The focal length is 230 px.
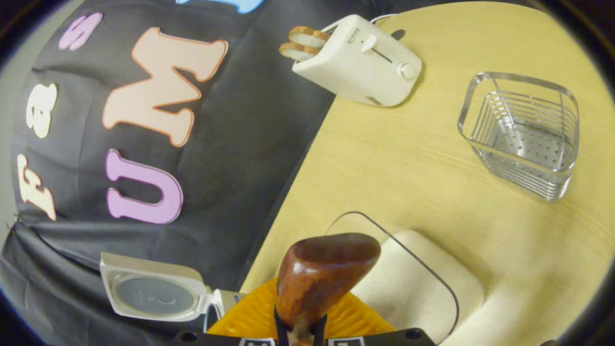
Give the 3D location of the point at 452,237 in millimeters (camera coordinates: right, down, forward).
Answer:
(167, 79, 201)

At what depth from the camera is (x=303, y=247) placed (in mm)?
72

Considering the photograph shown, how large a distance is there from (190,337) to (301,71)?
0.466m

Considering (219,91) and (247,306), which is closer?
(247,306)

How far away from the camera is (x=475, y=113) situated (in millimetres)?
203

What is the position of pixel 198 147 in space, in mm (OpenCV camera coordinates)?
(-323, -93, 595)

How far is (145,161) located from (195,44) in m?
0.434

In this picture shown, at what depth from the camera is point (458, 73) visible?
0.254 meters

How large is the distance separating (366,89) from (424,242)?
0.915ft

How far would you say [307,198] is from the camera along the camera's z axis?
0.522 metres

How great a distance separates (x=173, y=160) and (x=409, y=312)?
700mm

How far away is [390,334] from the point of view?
0.060 metres

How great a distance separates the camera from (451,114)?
10.09 inches

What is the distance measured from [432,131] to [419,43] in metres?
0.259

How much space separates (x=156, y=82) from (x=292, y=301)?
0.691 m

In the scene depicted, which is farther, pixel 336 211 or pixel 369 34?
pixel 336 211

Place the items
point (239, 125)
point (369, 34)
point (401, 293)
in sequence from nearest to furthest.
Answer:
1. point (401, 293)
2. point (369, 34)
3. point (239, 125)

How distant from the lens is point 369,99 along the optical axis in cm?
37.9

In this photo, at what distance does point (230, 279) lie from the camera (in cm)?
78.5

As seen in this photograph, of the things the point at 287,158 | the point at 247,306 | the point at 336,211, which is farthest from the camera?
the point at 287,158

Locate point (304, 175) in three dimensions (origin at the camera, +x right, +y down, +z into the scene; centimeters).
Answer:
(-0.8, 0.7, 57.5)

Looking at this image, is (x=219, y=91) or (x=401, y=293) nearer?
(x=401, y=293)

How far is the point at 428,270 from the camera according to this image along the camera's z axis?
19.2 centimetres
